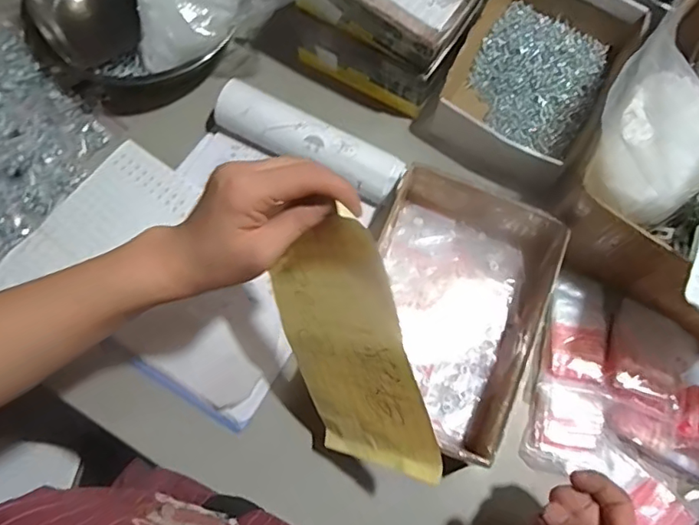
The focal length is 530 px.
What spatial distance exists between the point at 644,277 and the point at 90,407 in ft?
1.867

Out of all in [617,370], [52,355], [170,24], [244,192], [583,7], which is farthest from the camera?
[583,7]

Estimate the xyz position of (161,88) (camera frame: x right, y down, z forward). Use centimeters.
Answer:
(-22.7, -20.9, 64.4)

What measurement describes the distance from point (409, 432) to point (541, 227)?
267mm

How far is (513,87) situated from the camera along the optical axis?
0.640 meters

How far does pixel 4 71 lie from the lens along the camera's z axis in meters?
0.597

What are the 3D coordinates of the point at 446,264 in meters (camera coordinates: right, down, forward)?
(0.102, 0.002, 0.561)

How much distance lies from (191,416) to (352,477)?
0.168 metres

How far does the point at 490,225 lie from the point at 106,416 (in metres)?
0.441

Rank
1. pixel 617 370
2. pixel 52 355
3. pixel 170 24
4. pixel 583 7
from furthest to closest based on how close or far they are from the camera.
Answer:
1. pixel 583 7
2. pixel 170 24
3. pixel 617 370
4. pixel 52 355

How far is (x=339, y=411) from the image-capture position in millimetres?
458

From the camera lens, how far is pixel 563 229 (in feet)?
1.713

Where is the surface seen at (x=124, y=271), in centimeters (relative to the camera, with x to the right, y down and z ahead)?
(-15.1, 0.6, 35.8)

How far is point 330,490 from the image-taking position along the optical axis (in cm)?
51.9

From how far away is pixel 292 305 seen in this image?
431 millimetres

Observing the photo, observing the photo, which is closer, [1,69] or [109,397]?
[109,397]

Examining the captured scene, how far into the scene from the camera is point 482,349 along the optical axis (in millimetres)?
545

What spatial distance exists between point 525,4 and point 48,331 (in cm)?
65.0

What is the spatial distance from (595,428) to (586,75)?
0.410m

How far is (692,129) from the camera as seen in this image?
527 mm

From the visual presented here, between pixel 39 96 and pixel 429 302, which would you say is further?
pixel 39 96

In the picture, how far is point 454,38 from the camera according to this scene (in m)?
0.587

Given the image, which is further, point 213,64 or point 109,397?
point 213,64
